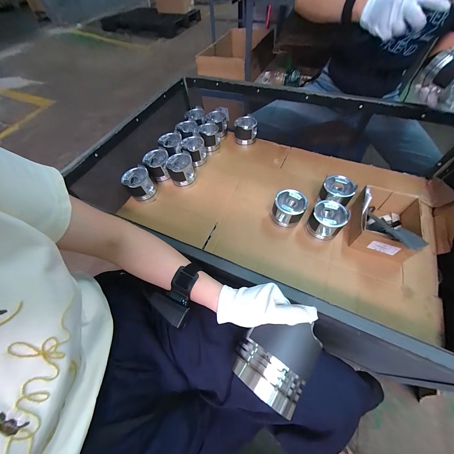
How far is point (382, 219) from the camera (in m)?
0.54
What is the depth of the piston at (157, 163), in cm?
79.5
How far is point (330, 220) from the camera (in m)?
0.58
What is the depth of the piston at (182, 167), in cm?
77.4
